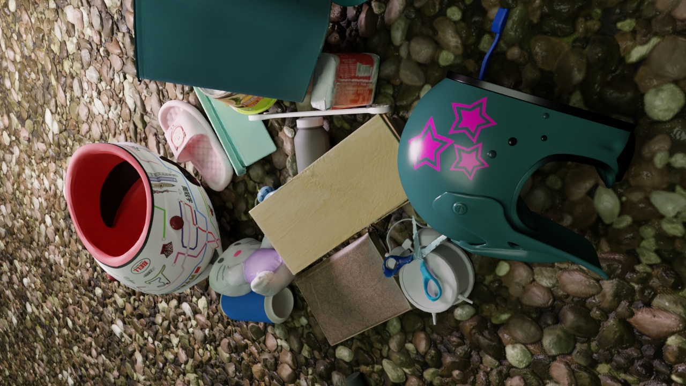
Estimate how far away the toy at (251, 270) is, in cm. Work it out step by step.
Edge pixels: (208, 276), (294, 276)
Actual size ~ 15.9 cm
Size in pixels = 294 - 208 = 86 px
Focal length ~ 490 px
Distance = focal length * actual size / size in pixels = 490 * 15.9 / 86 = 90.6 cm
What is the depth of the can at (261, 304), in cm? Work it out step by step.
Edge pixels: (221, 309), (294, 301)
Actual size ~ 14.6 cm
Size in pixels = sqrt((294 - 221)**2 + (309 - 301)**2) = 73 px
Distance = focal length * actual size / size in pixels = 490 * 14.6 / 73 = 98.0 cm
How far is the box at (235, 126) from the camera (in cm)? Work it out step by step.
Edge pixels: (195, 87), (240, 175)
Actual size ~ 18.6 cm
Size in pixels = sqrt((240 - 195)**2 + (175 - 87)**2) = 99 px
Distance = focal length * actual size / size in pixels = 490 * 18.6 / 99 = 92.1 cm
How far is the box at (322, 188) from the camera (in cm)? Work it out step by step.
Edge pixels: (260, 230), (402, 125)
Actual size ~ 26.4 cm
Size in pixels = sqrt((402 - 260)**2 + (230 - 125)**2) = 177 px
Distance = focal length * actual size / size in pixels = 490 * 26.4 / 177 = 73.1 cm
